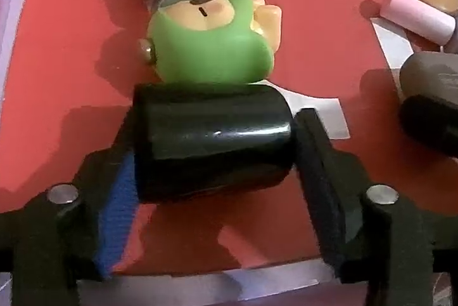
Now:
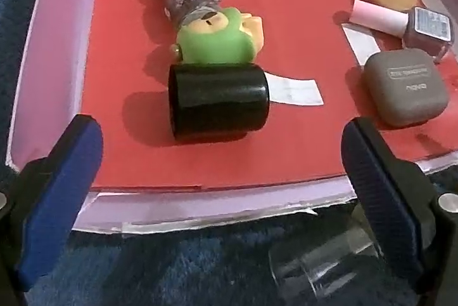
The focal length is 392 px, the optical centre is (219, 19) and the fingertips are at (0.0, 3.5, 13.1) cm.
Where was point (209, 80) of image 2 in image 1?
[202, 114]
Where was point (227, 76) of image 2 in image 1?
[232, 109]
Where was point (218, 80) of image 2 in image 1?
[216, 116]
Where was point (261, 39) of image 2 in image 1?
[278, 40]
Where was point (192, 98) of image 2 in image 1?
[175, 144]
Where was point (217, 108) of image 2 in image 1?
[213, 160]
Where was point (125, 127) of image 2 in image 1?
[63, 164]
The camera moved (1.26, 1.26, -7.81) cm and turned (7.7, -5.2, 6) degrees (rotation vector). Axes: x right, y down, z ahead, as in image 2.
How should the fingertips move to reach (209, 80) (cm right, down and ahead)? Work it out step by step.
Same point in image 1: (202, 114)
Lens distortion: small
Without the rotation = (202, 114) rotated by (-7.7, 5.2, -6) degrees = (251, 172)
Disparity in y = 172 - 80 = 92 px
Pixels from centre = 172 - 19 = 153 px
Depth = (focal length * move down - pixels from centre * move ahead) / disparity = (392 * 1.26 - 153 * (-7.81)) / 92 = (493.92 - (-1194.93)) / 92 = 1688.85 / 92 = 18.4 cm
Right of the camera = (x - centre x) * depth / focal length = (209 - 219) * 18.4 / 392 = -0.5 cm
Down from the camera = (y - centre y) * depth / focal length = (80 - 19) * 18.4 / 392 = 2.9 cm
Offset = (right, down, depth) - fingertips = (-0.5, 2.9, 18.4) - (0.0, 3.5, 13.1) = (-0.5, -0.6, 5.3) cm
Would the fingertips close on that exact spot? no
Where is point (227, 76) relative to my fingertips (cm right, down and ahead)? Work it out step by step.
Same point in image 1: (232, 109)
Lens distortion: small
Without the rotation = (232, 109) rotated by (-7.7, 5.2, -6) degrees = (282, 164)
Disparity in y = 164 - 76 = 88 px
Pixels from centre = 164 - 19 = 145 px
Depth = (focal length * move down - pixels from centre * move ahead) / disparity = (392 * 1.26 - 145 * (-7.81)) / 88 = (493.92 - (-1132.45)) / 88 = 1626.37 / 88 = 18.5 cm
Right of the camera = (x - centre x) * depth / focal length = (227 - 219) * 18.5 / 392 = 0.4 cm
Down from the camera = (y - centre y) * depth / focal length = (76 - 19) * 18.5 / 392 = 2.7 cm
Offset = (right, down, depth) - fingertips = (0.4, 2.7, 18.5) - (0.0, 3.5, 13.1) = (0.4, -0.8, 5.4) cm
Would the fingertips close on that exact spot? no
